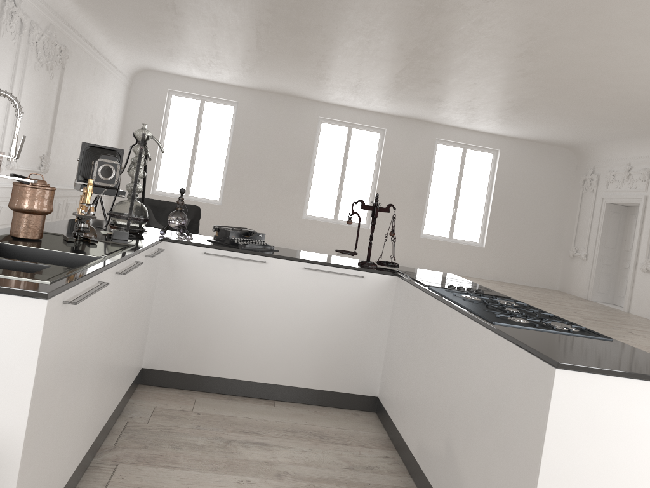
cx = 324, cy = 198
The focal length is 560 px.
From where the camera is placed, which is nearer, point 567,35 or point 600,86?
point 567,35

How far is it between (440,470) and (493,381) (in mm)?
604

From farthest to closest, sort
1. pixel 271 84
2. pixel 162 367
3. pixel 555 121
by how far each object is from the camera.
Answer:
1. pixel 271 84
2. pixel 555 121
3. pixel 162 367

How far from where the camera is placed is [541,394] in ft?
5.64

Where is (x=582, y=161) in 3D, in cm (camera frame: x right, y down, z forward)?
(685, -99, 1494)

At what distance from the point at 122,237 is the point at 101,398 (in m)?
0.85

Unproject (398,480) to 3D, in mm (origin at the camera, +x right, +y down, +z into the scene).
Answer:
(352, 1337, 2673)

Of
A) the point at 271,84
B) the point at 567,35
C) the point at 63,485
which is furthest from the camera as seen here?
the point at 271,84

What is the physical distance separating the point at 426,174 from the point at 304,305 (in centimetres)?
1161

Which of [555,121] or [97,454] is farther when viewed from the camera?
[555,121]

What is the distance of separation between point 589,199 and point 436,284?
12.8 m

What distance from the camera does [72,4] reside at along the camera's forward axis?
8.75 metres

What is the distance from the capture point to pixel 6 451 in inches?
58.3

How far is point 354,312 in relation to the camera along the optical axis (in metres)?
3.50

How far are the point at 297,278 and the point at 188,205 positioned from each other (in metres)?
4.17

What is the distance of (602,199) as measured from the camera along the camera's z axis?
13787 mm

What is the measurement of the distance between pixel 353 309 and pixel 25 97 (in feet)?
21.9

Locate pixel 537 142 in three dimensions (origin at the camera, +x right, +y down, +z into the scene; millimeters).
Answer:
(5687, -1510, 15030)

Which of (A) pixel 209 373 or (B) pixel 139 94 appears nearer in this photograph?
(A) pixel 209 373

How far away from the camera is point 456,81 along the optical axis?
10.1 metres

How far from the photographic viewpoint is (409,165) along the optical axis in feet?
47.9

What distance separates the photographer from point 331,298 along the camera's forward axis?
348cm

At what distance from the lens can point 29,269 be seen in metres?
1.91
